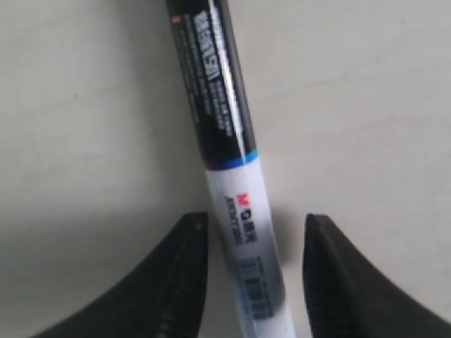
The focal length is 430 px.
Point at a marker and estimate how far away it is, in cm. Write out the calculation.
Location: (226, 142)
Opposite edges: (201, 157), (255, 144)
Span in pixels = sqrt((255 - 201)**2 + (157 - 144)**2) = 56 px
Physical span ~ 1.4 cm
Distance from the camera = focal length * physical span / span in pixels = 430 * 1.4 / 56 = 10.8 cm
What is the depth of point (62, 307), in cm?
12.9
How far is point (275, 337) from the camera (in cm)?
11.9
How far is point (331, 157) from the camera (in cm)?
12.1
